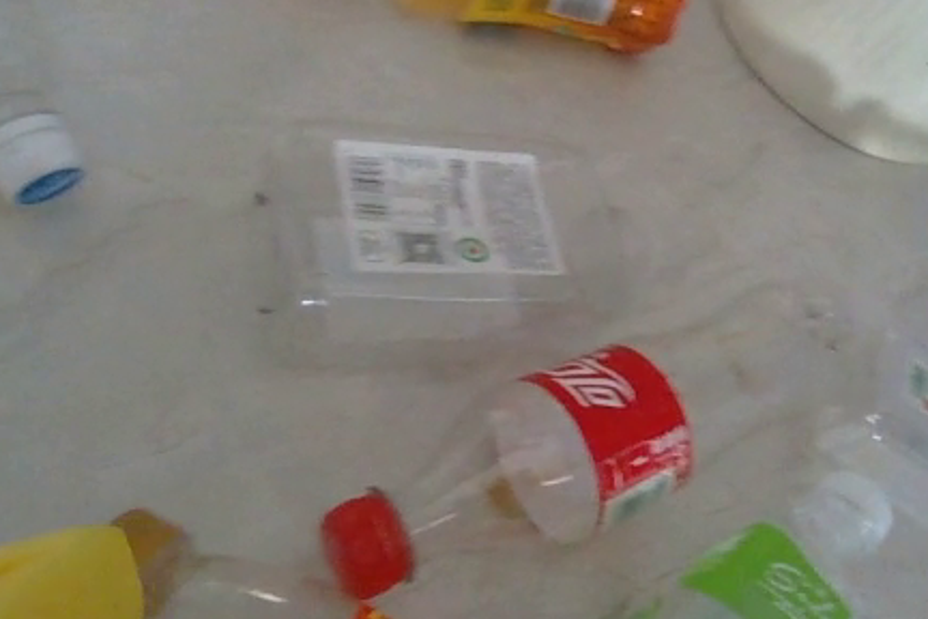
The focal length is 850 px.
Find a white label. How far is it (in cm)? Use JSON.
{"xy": [428, 207], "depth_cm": 32.5}
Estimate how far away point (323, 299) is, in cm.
29.0
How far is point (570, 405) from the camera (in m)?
0.289
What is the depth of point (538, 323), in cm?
37.6
